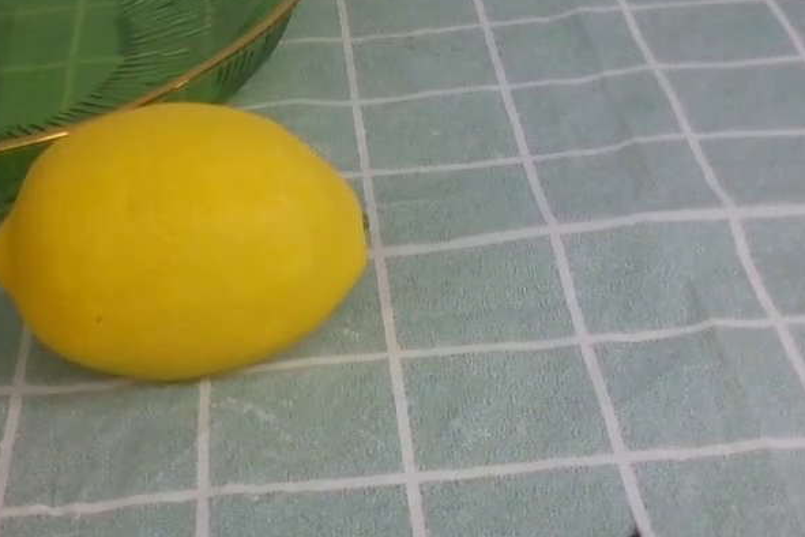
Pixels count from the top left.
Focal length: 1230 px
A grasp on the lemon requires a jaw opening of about 3.1 in.
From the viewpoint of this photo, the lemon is 10.8 in away.
